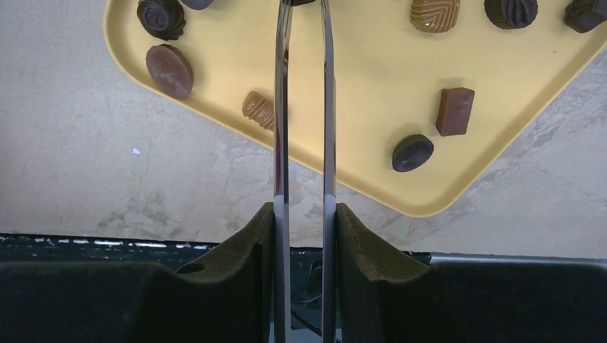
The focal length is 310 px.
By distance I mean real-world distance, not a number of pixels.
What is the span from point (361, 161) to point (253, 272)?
0.211 metres

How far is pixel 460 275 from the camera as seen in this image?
3.3 centimetres

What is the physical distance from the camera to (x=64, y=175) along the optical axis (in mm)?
259

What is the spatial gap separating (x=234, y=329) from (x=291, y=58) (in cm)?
20.0

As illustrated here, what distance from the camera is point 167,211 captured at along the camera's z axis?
0.939ft

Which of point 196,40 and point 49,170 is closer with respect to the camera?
point 196,40

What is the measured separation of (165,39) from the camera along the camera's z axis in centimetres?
20.8

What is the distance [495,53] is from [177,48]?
0.764 feet

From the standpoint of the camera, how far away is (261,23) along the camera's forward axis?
210 mm

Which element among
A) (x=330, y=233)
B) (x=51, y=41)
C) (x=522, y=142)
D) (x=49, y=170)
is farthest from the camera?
(x=522, y=142)

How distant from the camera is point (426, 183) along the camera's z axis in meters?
0.290

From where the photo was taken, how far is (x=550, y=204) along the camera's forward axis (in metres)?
0.320

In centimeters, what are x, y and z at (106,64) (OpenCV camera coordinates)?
(-14.4, -8.0, 21.8)

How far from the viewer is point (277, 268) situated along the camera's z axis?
11.4 centimetres

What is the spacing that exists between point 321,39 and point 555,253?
365 mm

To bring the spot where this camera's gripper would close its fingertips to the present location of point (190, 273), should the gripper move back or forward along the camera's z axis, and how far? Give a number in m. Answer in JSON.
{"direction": "back", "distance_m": 0.087}

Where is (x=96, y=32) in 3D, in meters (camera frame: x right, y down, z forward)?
(-0.144, -0.097, 0.207)

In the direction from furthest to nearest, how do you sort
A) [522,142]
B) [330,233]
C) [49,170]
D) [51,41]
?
[522,142] > [49,170] > [51,41] > [330,233]

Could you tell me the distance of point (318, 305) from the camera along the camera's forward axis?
14.07 inches

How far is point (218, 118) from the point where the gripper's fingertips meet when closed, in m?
0.121

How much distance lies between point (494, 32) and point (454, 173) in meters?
0.119

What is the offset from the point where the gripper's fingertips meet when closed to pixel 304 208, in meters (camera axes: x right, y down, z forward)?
(-0.003, 0.015, 0.147)

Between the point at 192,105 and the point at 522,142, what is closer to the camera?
the point at 192,105

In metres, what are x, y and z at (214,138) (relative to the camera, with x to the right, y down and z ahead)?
(-0.077, -0.031, 0.253)

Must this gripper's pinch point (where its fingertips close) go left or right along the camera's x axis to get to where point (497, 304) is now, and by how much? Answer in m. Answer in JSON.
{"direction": "right", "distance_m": 0.021}

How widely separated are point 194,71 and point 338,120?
0.373 ft
